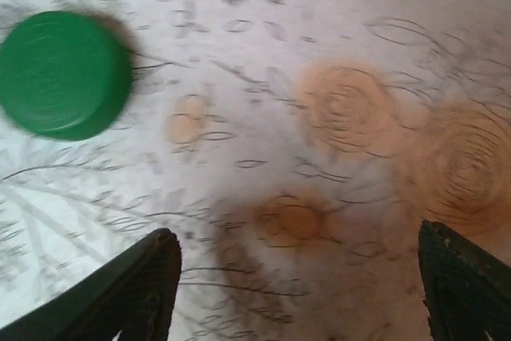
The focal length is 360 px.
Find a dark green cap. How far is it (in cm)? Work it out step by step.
Position in the image: (61, 73)
Endpoints: (49, 137), (76, 13)
Size in the image = sqrt((76 - 49)^2 + (137 - 13)^2) = 127 px
Real size ≈ 3.8 cm
Depth = focal length * real size / size in the image = 360 * 3.8 / 127 = 10.8 cm
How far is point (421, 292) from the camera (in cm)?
10.8
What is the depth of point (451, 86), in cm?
11.5
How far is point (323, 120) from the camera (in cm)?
11.4
